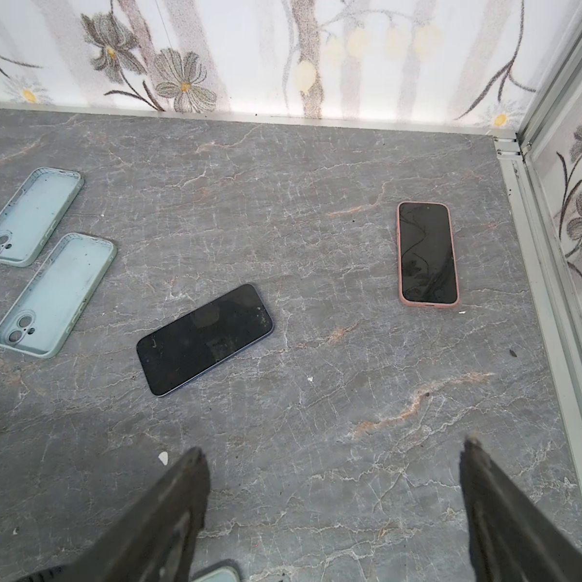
If a tool sweeps the black phone at (224,326) leftward in the camera image, does the black phone at (224,326) get closer to the pink-edged phone at (428,283)?
A. no B. yes
=> A.
For someone being photographed and looking back at this camera, is the pale phone case at (37,324) on their right or left?
A. left B. right
=> B.
To shift a digital zoom from framing the pink-edged phone at (428,283) to framing the black phone at (224,326), which horizontal direction must the view pan in the image, left or right?
A. left B. right
=> A.
